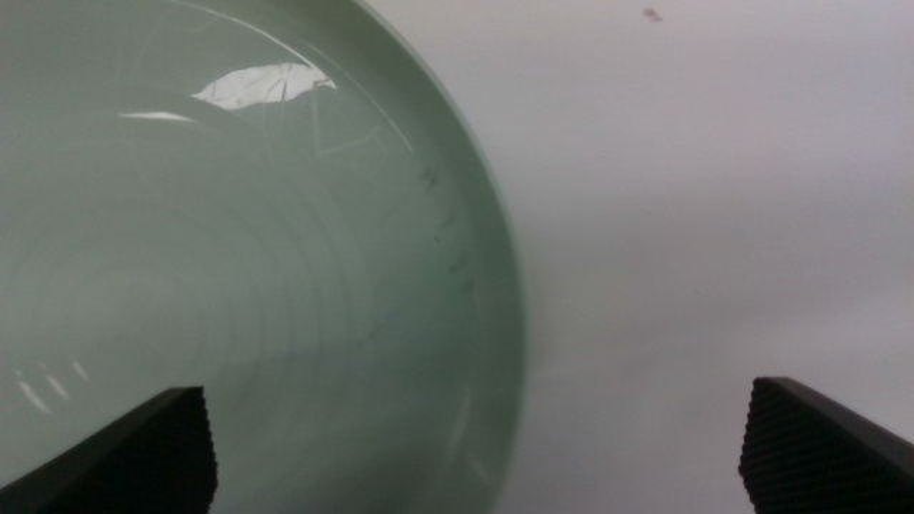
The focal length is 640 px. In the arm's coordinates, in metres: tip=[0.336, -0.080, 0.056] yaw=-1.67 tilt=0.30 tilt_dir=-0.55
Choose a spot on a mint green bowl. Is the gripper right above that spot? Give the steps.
Mint green bowl: at (216, 257)
Where the gripper would land: (454, 369)
Offset right in the picture ≈ -0.059 m
Offset up in the picture ≈ 0.029 m
Picture right, in the arm's axes = (cos(yaw), sin(yaw)) = (cos(-1.67), sin(-1.67)) = (-0.099, -0.995)
Picture up, in the arm's axes = (-sin(yaw), cos(yaw)) = (0.995, -0.099)
Move = offset right * picture right + offset up * picture up = -0.059 * (-0.099, -0.995) + 0.029 * (0.995, -0.099) = (0.035, 0.056) m
Goal = tip + move = (0.336, -0.080) + (0.035, 0.056) = (0.371, -0.024) m
Length of the move = sqrt(0.035^2 + 0.056^2) = 0.066 m
Lined up (within 0.02 m)? 0.066 >= 0.02, so no
